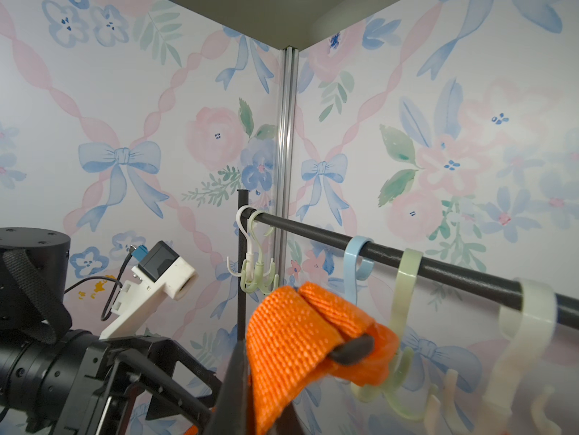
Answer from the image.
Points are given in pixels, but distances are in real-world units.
Prompt: How much is the distance from the spot at (36, 22) to the spot at (16, 204)?
Response: 27.9 cm

Prompt: If you stretched a string from the spot at (346, 99) straight to the spot at (339, 266), how long would it be?
Response: 35.3 cm

Prompt: How far does the camera sit from the spot at (529, 125)?
Response: 35.7 cm

Prompt: which one closer to camera, the spot at (409, 215) or the spot at (346, 99)?
Response: the spot at (409, 215)

